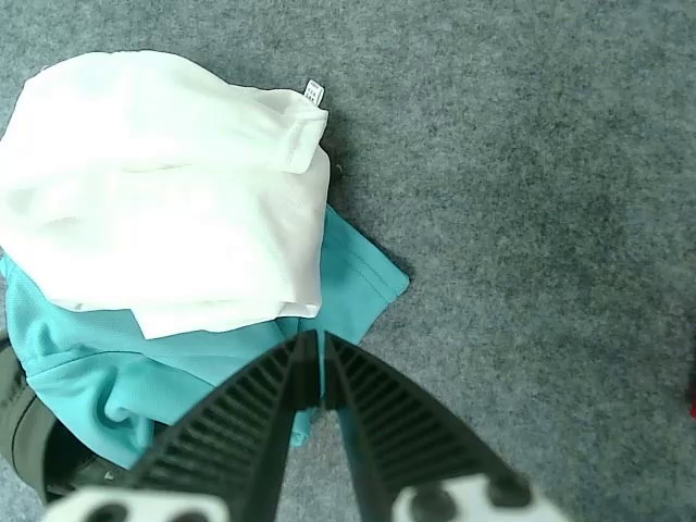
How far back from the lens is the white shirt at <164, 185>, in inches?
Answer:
8.1 inches
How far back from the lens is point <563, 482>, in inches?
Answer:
10.7 inches
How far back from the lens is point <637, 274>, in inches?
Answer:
10.3 inches
